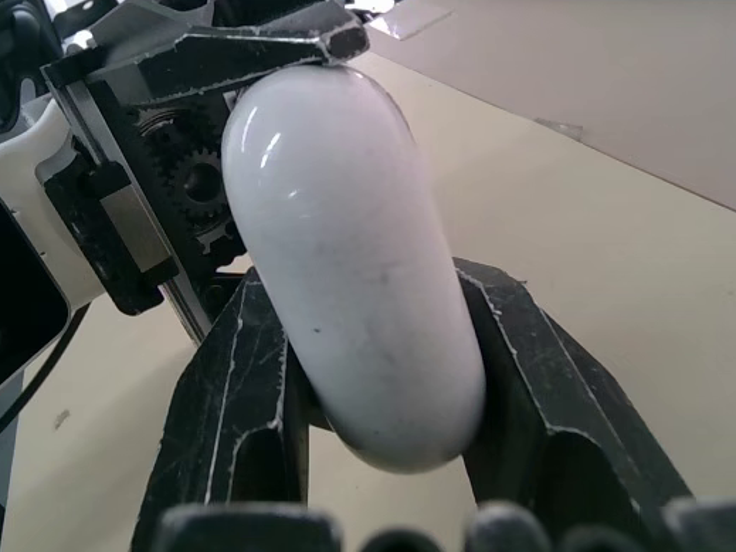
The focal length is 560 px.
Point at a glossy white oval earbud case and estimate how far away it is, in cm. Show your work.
Pixel: (335, 212)
Edges: (288, 68), (422, 469)
Size in the image = √((422 - 288)² + (469 - 68)²) = 423 px
Real size ≈ 5.1 cm
Distance from the camera = focal length · real size / size in the image = 560 · 5.1 / 423 = 6.8 cm
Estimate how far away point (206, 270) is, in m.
0.13
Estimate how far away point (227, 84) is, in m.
0.08
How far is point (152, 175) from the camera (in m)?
0.12
